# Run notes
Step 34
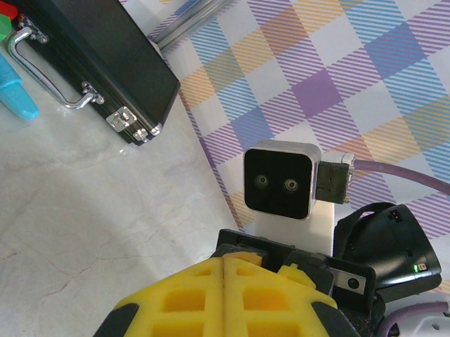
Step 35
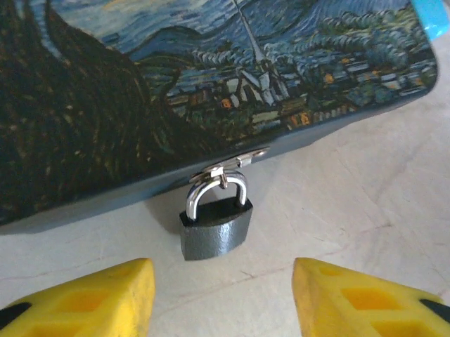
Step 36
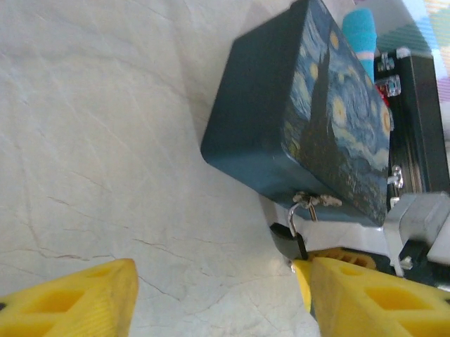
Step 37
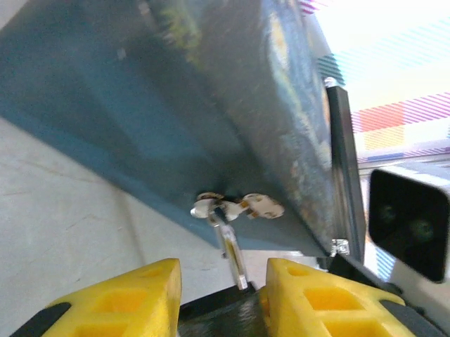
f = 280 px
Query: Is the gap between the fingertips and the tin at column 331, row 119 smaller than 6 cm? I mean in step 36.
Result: No.
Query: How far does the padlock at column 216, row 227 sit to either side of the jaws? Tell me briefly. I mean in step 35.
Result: It's 0.3 cm left.
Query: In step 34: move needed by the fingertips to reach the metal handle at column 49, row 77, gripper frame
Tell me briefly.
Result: About 22.4 cm left, 2.4 cm up and 30.6 cm forward.
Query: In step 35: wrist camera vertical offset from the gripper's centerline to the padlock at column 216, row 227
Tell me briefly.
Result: 0.1 cm up in the tool frame.
